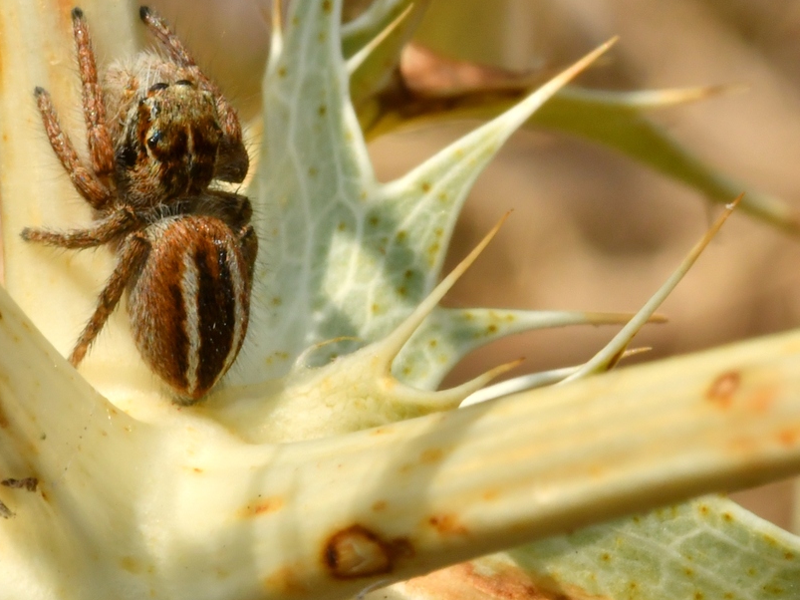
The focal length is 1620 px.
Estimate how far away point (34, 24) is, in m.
0.044
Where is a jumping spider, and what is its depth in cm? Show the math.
Pixel: (162, 206)
Edges: (143, 8), (197, 399)
Span in the image = sqrt((197 - 143)^2 + (399 - 8)^2) = 395 px
Actual span: about 1.2 cm
Distance = focal length * actual span / span in the image = 1620 * 1.2 / 395 = 4.9 cm
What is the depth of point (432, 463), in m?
0.033
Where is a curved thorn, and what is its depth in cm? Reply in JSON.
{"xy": [650, 306], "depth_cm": 3.7}
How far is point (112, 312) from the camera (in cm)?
4.6
